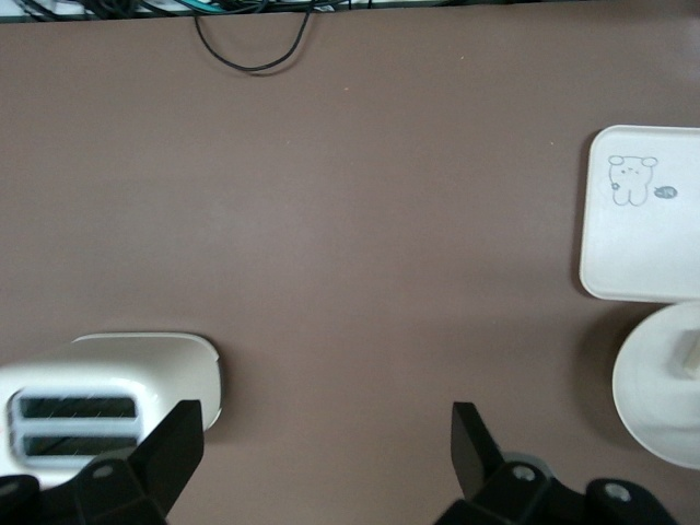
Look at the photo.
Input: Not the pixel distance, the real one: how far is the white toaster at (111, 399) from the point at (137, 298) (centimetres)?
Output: 16.6
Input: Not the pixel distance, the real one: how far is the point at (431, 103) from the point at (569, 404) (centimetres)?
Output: 43.9
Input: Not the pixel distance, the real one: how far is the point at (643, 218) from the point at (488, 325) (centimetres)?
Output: 23.9
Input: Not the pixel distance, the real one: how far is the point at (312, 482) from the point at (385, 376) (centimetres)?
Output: 18.4
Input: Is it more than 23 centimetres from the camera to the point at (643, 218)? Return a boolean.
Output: True
